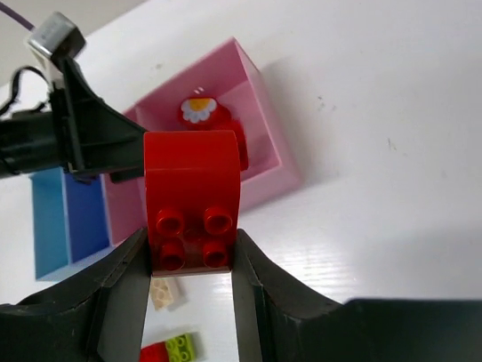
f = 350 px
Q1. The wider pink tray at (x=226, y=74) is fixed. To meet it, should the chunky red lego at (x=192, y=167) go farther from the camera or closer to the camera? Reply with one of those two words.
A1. farther

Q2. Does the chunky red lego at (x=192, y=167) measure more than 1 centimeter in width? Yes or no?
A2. yes

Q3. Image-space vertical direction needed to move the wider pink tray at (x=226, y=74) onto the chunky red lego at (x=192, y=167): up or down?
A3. down

